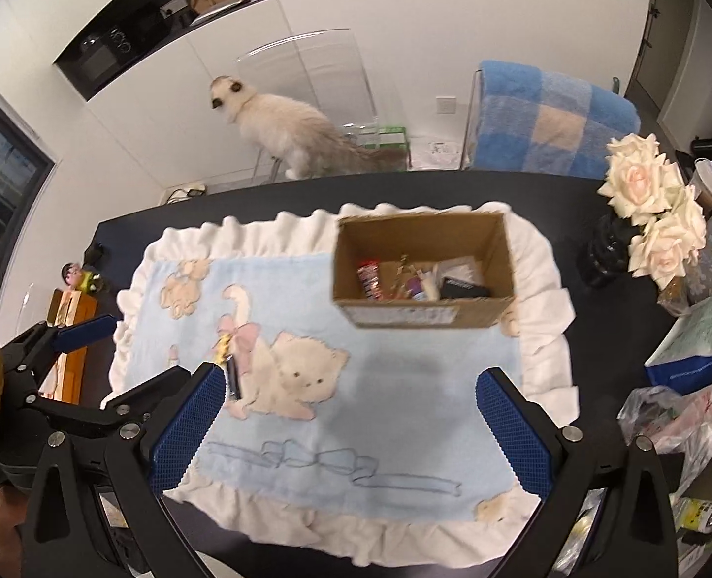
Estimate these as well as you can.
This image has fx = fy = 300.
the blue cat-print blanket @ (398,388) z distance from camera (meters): 0.360
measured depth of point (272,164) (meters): 0.948
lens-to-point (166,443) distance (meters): 0.066
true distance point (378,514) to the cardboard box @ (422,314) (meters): 0.257
